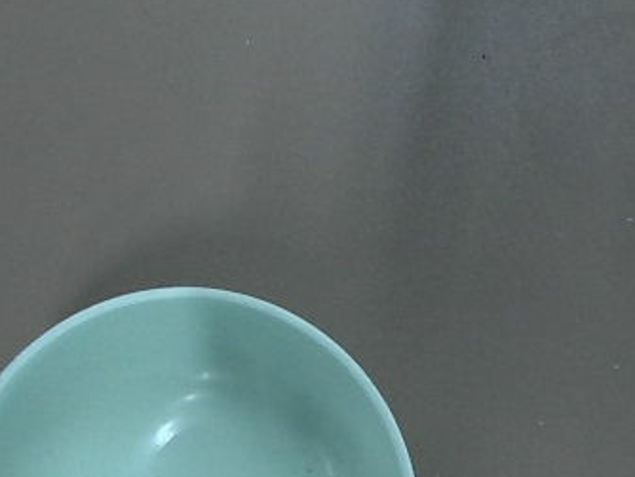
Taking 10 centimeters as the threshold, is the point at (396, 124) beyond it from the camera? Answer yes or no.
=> Yes.
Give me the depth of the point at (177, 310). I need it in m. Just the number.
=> 0.26
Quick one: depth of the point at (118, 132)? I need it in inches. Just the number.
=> 13
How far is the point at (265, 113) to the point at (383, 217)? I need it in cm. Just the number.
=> 6
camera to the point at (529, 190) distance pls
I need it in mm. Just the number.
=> 307
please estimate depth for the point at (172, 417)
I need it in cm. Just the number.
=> 30
